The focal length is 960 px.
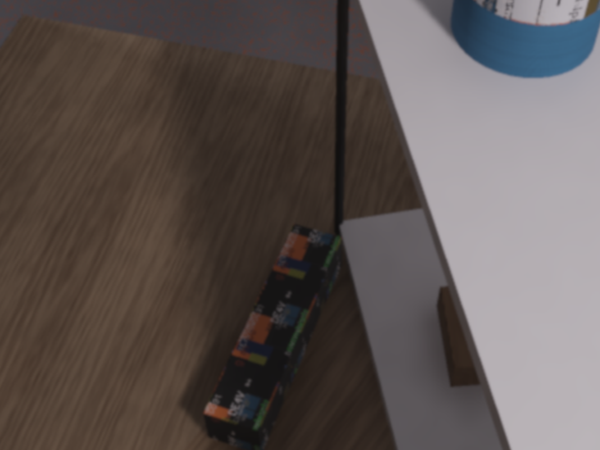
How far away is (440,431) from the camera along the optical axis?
713 mm

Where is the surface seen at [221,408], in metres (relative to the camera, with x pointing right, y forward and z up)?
(-0.056, 0.698, -0.131)

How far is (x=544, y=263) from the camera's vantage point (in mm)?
460

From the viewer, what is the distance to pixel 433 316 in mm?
773

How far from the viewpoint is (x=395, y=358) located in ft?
2.464

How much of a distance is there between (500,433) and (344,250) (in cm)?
42.0

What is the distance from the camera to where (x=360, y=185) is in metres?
0.876

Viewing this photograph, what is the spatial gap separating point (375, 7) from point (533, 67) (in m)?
0.108

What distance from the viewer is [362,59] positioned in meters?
2.089

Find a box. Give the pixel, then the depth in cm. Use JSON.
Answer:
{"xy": [273, 340], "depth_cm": 73.0}

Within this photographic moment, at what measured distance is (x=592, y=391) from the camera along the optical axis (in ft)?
1.369

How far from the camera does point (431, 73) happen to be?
54.1 cm

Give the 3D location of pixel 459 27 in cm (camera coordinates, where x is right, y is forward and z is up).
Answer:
(9.3, 54.6, 11.5)
